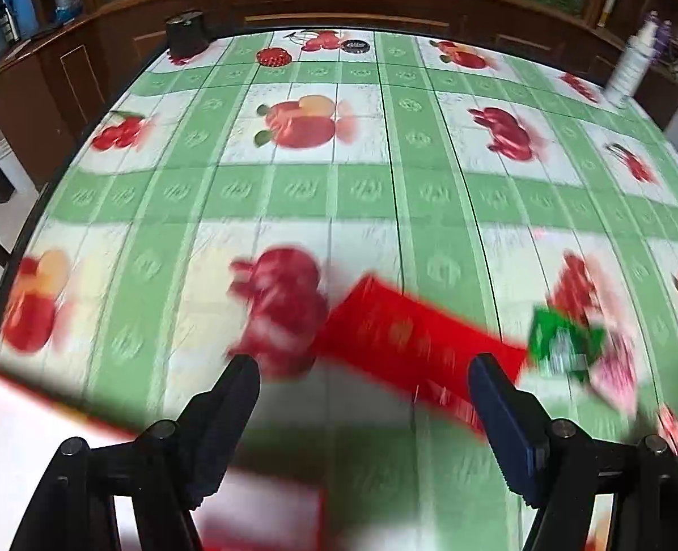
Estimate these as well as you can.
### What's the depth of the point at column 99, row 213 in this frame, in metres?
0.24 m

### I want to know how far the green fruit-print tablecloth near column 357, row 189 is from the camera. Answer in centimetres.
25 cm

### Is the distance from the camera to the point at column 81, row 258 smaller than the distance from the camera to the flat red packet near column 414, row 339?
no

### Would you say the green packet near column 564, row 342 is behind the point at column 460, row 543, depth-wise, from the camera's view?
yes

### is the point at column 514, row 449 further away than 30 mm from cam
yes

